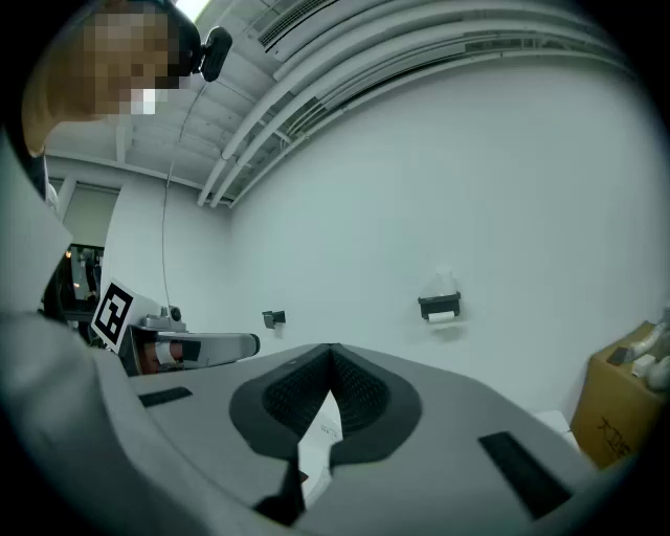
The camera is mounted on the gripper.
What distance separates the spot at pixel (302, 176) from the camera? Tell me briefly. 127.5 centimetres.
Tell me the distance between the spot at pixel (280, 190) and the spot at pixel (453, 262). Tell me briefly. About 154.5 centimetres apart.
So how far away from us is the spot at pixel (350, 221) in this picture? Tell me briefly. Approximately 95.3 centimetres.
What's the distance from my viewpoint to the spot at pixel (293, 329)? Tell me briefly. 115.2 centimetres or so.
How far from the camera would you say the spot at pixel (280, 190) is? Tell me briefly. Around 144.6 centimetres.
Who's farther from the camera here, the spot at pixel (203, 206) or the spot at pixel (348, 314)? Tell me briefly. the spot at pixel (203, 206)
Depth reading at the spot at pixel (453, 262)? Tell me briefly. It's about 61.9 centimetres away.
